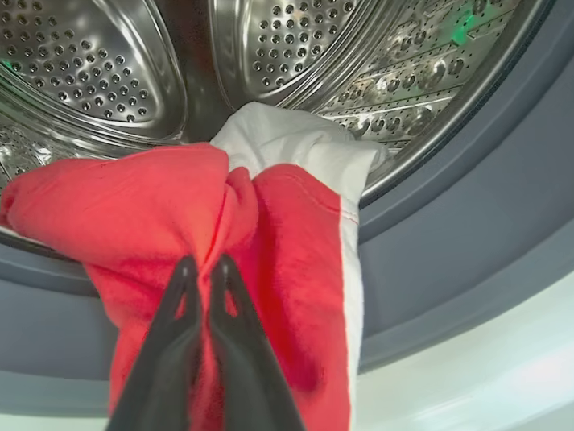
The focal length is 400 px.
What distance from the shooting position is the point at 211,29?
1.210 feet

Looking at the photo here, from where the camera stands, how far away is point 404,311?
0.161 m

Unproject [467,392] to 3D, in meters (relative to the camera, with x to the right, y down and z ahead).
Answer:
(0.080, 0.079, 0.192)

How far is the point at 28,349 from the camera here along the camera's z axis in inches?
5.69

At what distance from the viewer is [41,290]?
16.7cm

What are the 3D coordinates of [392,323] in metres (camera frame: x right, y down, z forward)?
(0.039, 0.041, 0.160)

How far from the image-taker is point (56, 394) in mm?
139

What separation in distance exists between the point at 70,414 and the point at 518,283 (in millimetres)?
164

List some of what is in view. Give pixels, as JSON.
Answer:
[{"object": "steel drum", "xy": [48, 35]}, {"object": "red clothes", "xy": [153, 205]}]

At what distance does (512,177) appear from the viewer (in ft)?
0.481

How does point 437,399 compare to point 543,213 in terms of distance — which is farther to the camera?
point 437,399

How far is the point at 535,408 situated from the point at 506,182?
0.371ft

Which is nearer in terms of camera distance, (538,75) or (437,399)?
(538,75)

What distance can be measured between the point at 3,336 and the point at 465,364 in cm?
18.9

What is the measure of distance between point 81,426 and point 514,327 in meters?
0.170

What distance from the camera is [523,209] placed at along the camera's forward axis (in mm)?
142

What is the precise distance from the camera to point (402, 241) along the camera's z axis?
0.177 metres
